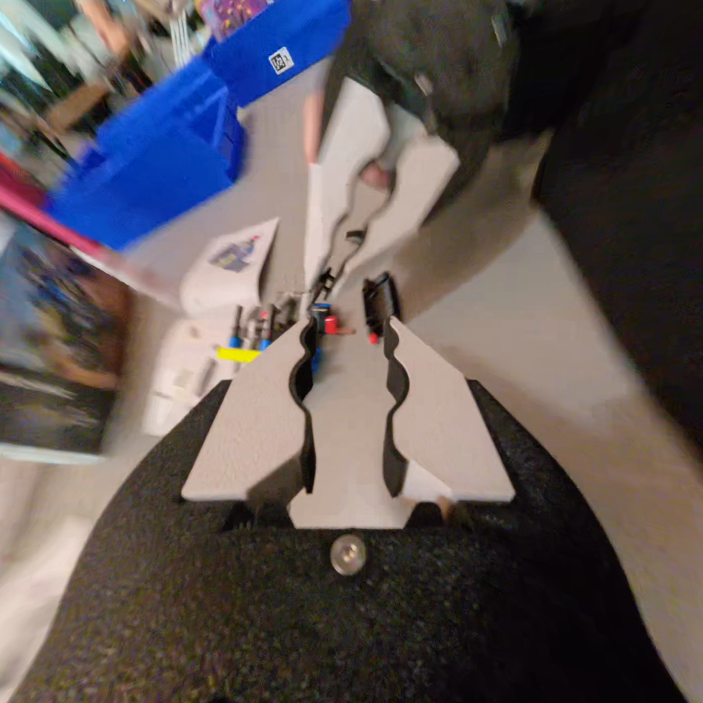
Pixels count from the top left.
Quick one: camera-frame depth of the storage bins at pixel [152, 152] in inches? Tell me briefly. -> It's roughly 15.5 in from the lens.
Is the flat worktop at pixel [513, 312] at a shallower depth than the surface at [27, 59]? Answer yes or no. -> Yes
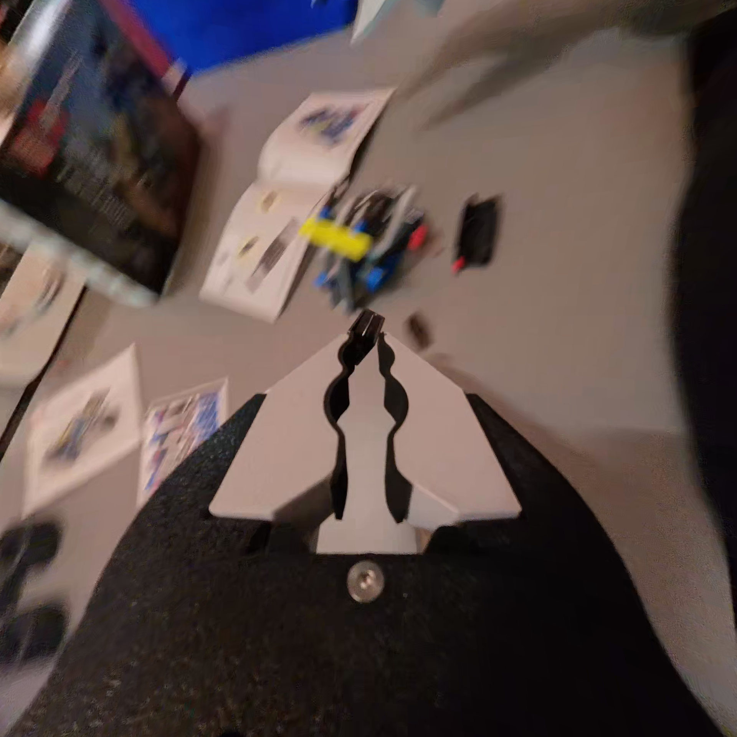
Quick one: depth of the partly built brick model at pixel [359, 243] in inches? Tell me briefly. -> It's roughly 7.6 in from the lens.
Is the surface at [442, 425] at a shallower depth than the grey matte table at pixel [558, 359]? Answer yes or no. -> Yes
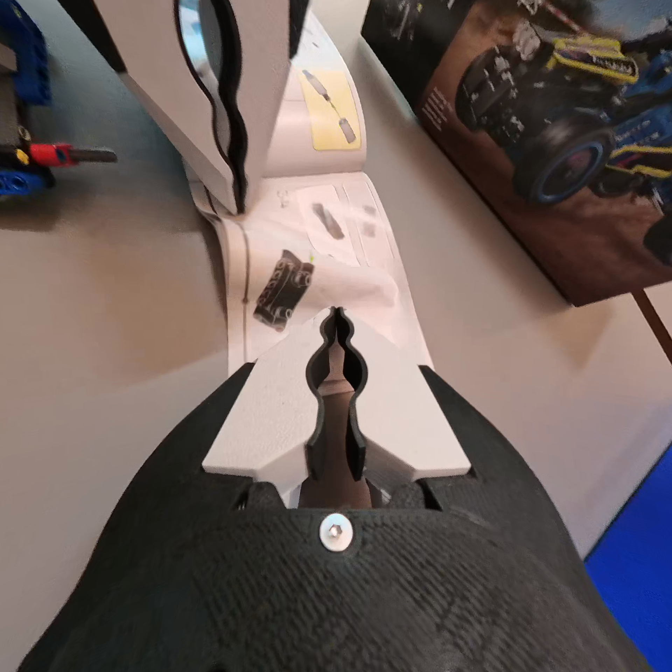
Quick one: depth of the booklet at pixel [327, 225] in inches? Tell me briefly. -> It's roughly 6.2 in from the lens.
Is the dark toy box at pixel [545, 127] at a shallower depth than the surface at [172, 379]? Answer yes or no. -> No
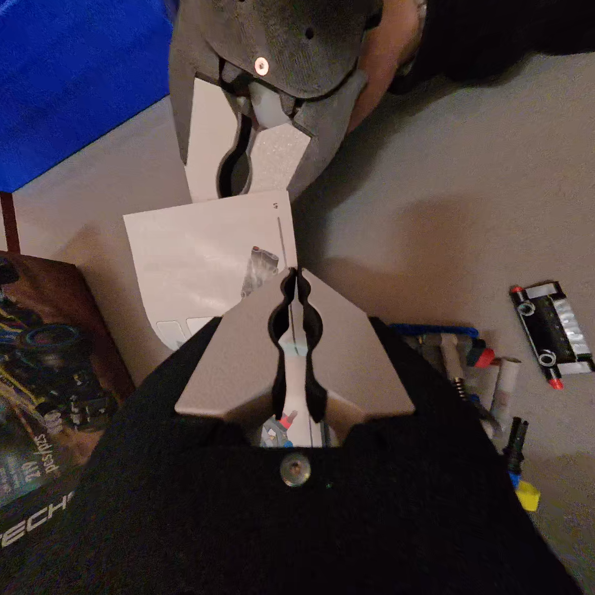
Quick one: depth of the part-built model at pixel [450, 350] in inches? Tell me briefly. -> It's roughly 5.4 in from the lens.
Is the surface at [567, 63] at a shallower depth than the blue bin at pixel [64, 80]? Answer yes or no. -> Yes
